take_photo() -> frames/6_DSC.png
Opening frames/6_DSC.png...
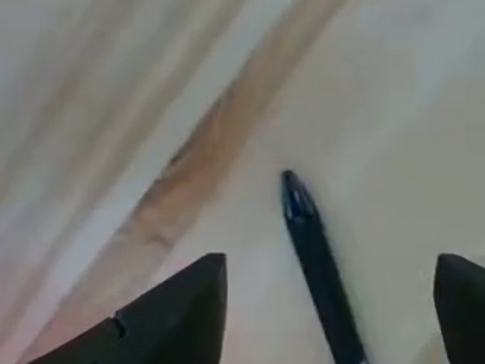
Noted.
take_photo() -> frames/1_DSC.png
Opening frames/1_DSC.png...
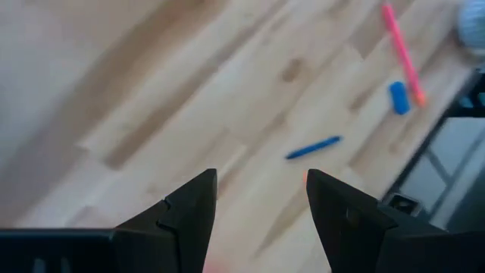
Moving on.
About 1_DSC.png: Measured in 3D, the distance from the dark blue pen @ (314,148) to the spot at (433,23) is 12.0 inches.
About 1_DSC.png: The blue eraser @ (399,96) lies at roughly 14.8 inches from the camera.
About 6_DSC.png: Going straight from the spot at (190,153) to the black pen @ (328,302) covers 2.4 inches.
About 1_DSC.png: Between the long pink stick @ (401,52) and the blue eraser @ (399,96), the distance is 2.7 inches.
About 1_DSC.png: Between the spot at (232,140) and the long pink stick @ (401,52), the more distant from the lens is the long pink stick @ (401,52).
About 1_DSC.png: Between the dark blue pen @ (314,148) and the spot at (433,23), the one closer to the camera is the dark blue pen @ (314,148).
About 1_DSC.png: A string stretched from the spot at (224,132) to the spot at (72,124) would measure 6.0 inches.
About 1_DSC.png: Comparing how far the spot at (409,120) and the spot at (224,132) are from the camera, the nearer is the spot at (224,132).
